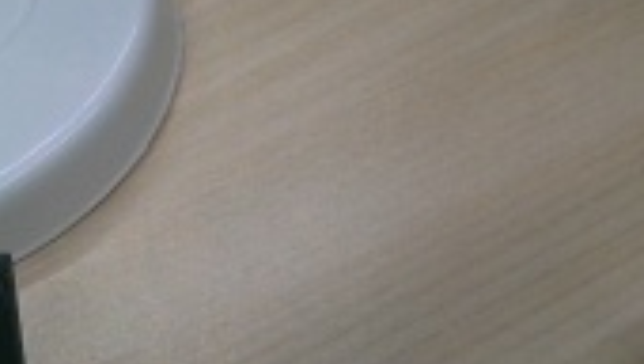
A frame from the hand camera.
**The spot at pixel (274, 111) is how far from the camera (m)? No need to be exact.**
0.13 meters or so.

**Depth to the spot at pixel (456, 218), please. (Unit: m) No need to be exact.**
It's about 0.12 meters away.

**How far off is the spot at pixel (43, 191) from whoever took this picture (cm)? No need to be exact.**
The depth is 11 centimeters.

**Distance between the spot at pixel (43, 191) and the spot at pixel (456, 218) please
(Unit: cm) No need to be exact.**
They're about 6 centimeters apart.

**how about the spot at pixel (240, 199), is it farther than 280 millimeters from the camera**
No

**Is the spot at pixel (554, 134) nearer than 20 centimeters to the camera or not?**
Yes

